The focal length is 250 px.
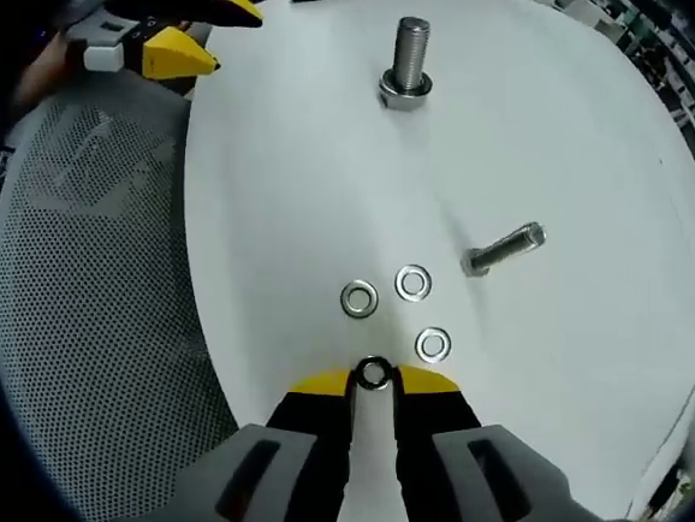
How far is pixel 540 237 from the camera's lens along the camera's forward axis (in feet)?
0.231

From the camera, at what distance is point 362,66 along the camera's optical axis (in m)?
0.169

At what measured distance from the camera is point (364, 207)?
0.468 ft

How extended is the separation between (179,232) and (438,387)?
0.619ft

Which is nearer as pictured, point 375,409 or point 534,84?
point 375,409

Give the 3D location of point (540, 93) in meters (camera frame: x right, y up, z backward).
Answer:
(0.187, 0.167, -0.153)

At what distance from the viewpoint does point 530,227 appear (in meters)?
0.072

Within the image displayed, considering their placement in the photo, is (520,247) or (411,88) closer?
(520,247)

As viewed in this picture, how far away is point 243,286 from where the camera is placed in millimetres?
140

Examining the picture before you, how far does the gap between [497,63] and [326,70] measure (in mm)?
173

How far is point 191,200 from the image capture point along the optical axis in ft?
0.514

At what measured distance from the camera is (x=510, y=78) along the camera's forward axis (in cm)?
15.8

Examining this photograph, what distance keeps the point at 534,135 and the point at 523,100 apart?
45 mm

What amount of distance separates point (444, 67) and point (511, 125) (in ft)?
0.263

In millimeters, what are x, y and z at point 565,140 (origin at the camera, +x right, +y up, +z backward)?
(190, 107, -141)

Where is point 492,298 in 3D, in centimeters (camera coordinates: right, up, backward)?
(8.1, -2.2, -12.6)

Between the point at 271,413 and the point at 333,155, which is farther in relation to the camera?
the point at 333,155

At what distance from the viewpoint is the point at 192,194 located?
6.20 inches

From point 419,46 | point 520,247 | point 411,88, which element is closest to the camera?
point 520,247

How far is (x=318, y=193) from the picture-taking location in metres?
0.147

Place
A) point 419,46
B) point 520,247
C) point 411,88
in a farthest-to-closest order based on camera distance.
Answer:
point 411,88, point 419,46, point 520,247

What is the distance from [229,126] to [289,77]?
6.7 cm

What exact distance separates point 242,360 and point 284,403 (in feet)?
0.228
